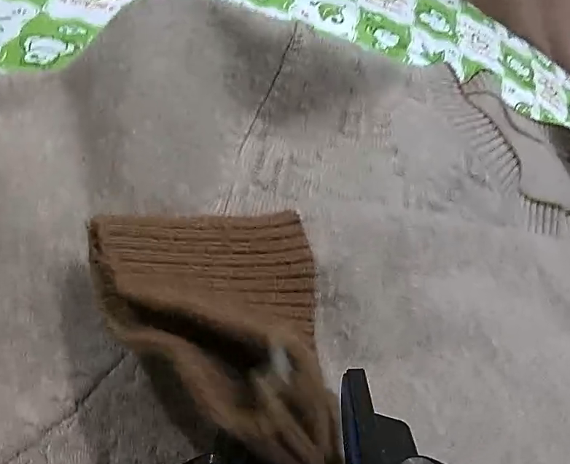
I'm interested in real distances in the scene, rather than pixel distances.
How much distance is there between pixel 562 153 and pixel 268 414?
0.280 metres

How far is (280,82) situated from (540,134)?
0.202 metres

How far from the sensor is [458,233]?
0.182 metres

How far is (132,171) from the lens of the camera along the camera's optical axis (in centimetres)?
13.3

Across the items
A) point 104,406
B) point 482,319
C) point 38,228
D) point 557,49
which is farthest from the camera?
point 557,49

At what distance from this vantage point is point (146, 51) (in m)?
0.143

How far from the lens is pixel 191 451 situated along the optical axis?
10.1 centimetres

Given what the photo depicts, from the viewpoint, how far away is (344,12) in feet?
0.851

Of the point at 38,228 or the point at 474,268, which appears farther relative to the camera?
the point at 474,268

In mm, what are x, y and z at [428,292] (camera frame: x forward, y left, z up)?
(158, -52, -22)

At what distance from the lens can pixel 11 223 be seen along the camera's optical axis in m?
0.119

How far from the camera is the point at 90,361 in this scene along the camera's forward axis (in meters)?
0.105

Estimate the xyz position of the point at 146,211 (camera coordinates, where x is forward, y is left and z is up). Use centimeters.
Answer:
(13.1, 4.1, 0.7)

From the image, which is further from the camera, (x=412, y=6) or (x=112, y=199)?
(x=412, y=6)

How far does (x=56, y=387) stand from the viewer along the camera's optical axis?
0.321 ft

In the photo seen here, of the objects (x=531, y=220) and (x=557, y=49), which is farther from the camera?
(x=557, y=49)

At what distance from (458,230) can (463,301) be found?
0.035 metres

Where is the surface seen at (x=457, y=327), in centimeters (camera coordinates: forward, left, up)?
(15.4, -6.3, -3.4)

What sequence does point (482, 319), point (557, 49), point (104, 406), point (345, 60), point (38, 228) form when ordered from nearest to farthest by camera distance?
point (104, 406) < point (38, 228) < point (482, 319) < point (345, 60) < point (557, 49)

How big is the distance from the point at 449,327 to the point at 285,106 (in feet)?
0.346

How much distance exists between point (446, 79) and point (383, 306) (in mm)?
150

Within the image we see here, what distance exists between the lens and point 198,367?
0.304 feet

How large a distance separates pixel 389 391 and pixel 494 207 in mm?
115
